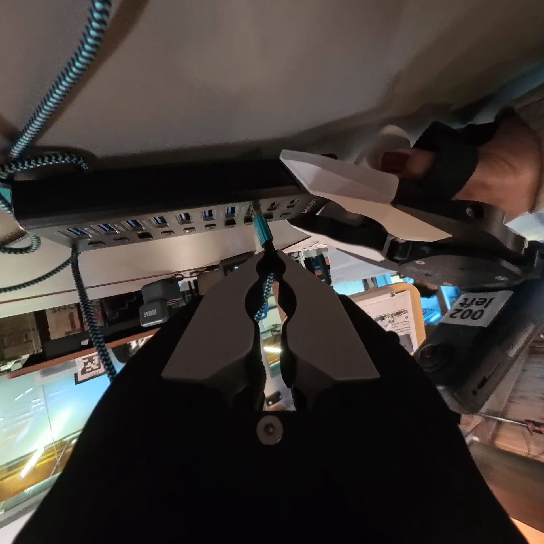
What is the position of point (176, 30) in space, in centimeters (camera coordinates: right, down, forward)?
(-2.9, -7.3, 6.9)

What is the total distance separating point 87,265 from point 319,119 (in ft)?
0.936

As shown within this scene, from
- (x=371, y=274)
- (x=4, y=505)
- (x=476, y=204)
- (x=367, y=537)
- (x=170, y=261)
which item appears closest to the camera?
(x=367, y=537)

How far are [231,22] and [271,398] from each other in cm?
463.5

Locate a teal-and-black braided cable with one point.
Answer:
(267, 288)

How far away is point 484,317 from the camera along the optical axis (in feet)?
0.470

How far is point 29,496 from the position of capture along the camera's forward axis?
2540 mm

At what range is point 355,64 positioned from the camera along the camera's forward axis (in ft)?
0.319

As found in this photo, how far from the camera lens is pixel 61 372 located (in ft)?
4.770

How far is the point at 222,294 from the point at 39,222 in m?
0.089

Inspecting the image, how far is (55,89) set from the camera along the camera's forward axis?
0.072 metres

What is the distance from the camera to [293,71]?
9.3cm

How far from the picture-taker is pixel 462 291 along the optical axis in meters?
0.181

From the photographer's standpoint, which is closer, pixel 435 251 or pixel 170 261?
pixel 435 251

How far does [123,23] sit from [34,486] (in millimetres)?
4414

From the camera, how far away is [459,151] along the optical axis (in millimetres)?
119

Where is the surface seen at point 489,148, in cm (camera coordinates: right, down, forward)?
(12.4, -7.1, 13.0)

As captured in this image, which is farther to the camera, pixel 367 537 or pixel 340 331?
pixel 340 331
